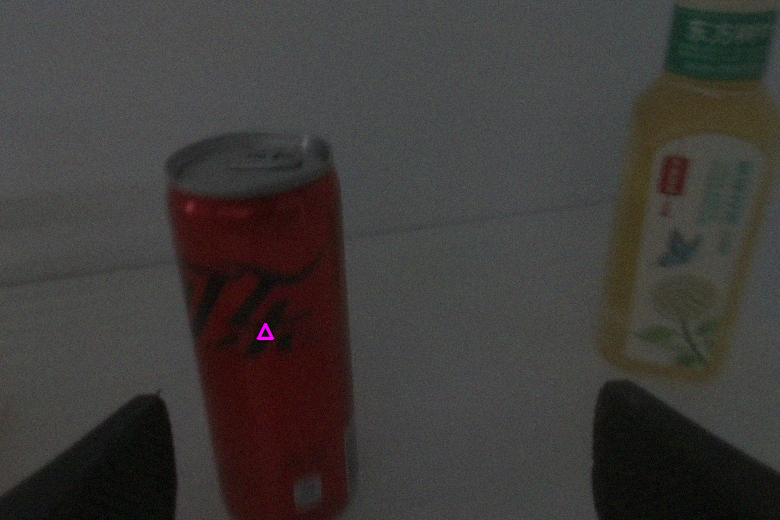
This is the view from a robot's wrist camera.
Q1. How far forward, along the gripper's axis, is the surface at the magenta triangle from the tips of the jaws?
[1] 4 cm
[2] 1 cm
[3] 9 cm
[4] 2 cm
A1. 3

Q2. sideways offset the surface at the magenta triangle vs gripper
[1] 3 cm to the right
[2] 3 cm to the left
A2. 2

